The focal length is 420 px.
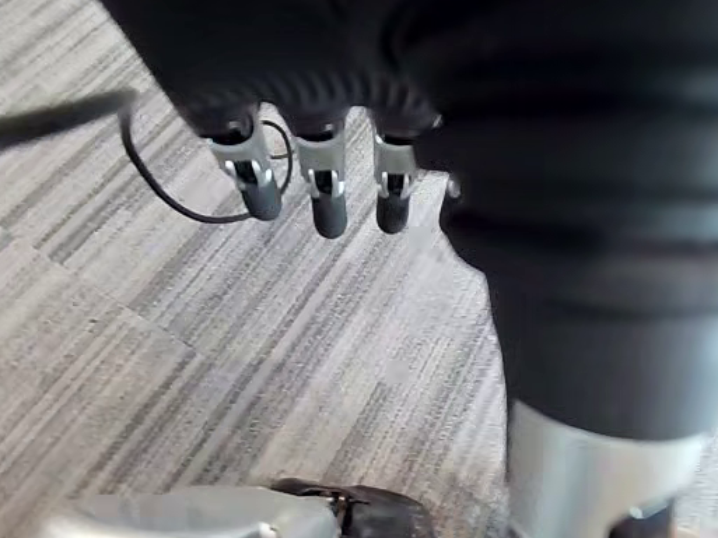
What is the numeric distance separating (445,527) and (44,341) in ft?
1.647

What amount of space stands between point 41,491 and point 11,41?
2.057 feet

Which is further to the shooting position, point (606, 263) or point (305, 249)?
point (305, 249)

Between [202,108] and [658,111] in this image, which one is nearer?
[658,111]

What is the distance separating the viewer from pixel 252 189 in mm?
175

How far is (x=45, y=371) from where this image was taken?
1.593 feet

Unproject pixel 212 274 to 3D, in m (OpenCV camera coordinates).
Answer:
(-0.186, 0.008, 0.545)

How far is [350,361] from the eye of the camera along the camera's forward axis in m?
0.515

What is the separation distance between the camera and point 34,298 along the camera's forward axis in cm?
51.5

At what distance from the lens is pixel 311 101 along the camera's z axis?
76mm

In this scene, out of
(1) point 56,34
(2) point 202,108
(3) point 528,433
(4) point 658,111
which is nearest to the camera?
(4) point 658,111

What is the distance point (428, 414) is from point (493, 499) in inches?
4.64

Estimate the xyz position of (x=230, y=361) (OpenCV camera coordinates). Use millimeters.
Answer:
(-153, 111, 506)

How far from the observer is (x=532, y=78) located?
0.042 metres

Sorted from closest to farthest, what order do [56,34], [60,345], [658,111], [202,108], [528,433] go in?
[658,111], [528,433], [202,108], [60,345], [56,34]

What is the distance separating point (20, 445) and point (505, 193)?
1.923ft

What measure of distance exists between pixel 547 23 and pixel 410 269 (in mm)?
530

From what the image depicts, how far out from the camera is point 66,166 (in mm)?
583

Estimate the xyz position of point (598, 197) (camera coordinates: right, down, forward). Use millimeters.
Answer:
(24, -7, 42)

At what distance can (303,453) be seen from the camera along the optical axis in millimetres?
474

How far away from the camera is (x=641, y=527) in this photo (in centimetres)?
6.5

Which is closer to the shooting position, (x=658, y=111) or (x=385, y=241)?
(x=658, y=111)

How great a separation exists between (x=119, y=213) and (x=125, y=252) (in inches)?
2.24
